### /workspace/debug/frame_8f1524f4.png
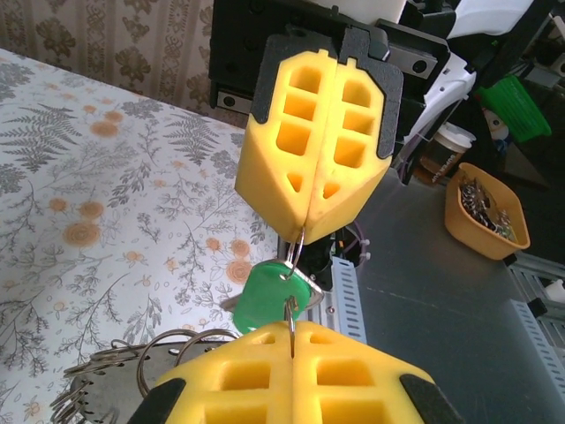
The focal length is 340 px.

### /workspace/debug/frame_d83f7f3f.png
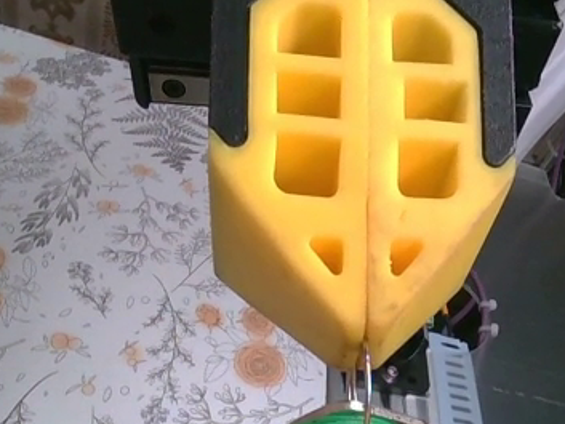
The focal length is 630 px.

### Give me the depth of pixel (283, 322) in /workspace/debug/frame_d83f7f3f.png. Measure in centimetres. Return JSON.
{"answer_cm": 10.4}

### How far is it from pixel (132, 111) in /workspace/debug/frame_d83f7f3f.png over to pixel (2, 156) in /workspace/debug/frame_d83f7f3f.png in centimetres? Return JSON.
{"answer_cm": 13.7}

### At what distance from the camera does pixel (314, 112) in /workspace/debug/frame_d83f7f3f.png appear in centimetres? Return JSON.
{"answer_cm": 10.8}

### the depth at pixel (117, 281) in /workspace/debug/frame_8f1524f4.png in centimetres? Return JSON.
{"answer_cm": 39.7}

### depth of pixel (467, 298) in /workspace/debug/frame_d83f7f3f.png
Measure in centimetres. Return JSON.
{"answer_cm": 57.2}

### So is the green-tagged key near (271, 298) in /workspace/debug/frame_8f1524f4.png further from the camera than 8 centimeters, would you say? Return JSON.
{"answer": true}

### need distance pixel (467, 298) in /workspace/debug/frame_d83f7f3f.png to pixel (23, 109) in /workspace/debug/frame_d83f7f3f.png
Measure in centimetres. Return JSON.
{"answer_cm": 44.3}

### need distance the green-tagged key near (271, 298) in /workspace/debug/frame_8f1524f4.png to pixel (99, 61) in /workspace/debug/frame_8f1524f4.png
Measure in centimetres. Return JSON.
{"answer_cm": 74.7}

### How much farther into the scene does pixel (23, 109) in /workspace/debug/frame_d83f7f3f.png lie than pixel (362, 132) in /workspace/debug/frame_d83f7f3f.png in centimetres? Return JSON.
{"answer_cm": 49.6}

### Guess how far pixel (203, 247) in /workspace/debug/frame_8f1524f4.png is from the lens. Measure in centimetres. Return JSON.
{"answer_cm": 47.3}

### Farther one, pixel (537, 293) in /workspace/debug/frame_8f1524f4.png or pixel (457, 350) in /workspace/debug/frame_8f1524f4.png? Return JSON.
{"answer": "pixel (537, 293) in /workspace/debug/frame_8f1524f4.png"}

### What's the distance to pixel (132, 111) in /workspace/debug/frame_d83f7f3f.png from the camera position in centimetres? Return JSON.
{"answer_cm": 64.0}

